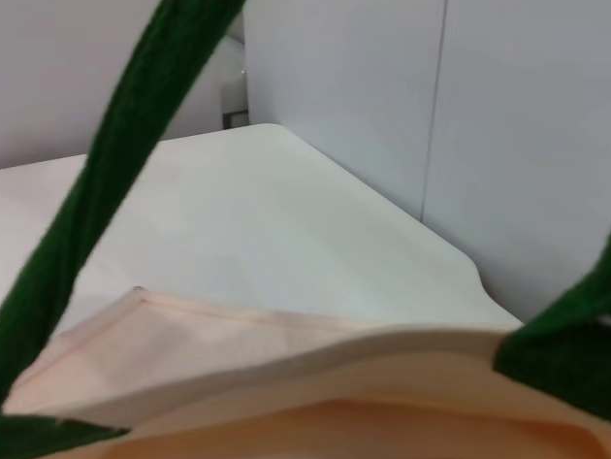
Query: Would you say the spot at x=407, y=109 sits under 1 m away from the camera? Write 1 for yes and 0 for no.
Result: 1
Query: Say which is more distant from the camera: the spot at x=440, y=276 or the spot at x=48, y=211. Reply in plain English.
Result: The spot at x=48, y=211 is the more distant one.
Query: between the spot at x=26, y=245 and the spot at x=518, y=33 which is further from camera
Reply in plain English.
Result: It would be the spot at x=26, y=245.
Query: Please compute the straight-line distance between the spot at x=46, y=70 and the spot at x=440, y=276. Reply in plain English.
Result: They're about 0.503 m apart.
